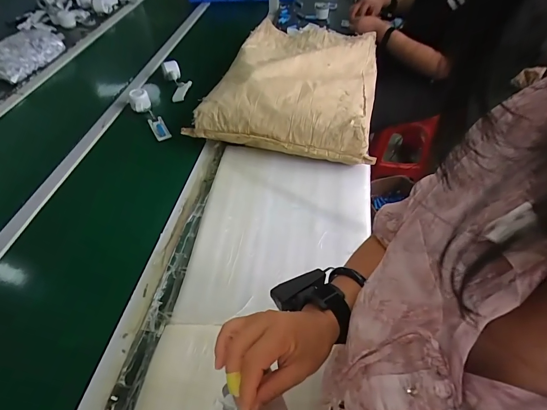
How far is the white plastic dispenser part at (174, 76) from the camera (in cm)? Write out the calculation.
Edge pixels: (169, 60), (183, 100)
Real span ≈ 13.7 cm
Apparent span = √((183 − 169)² + (100 − 60)²) = 42 px
Focal length ≈ 320 px
Depth = focal length × real span / apparent span = 320 × 13.7 / 42 = 104.4 cm
